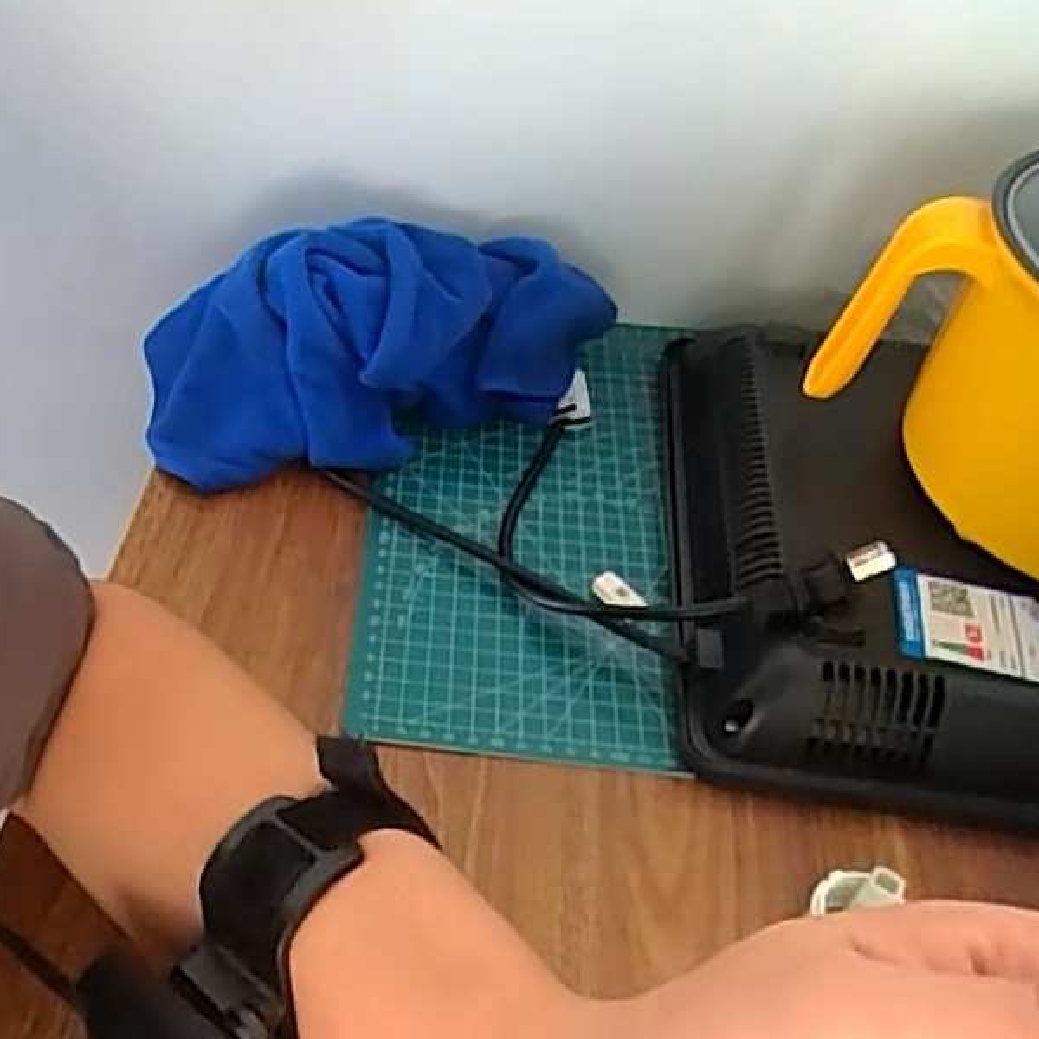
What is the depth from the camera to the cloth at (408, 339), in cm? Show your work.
Edge pixels: (148, 375), (615, 315)
Real span parallel to the image plane ≈ 23.7 cm
Span in the image = √((615 − 148)² + (375 − 315)²) = 471 px
Focal length ≈ 1090 px
Depth = focal length × real span / span in the image = 1090 × 23.7 / 471 = 54.8 cm
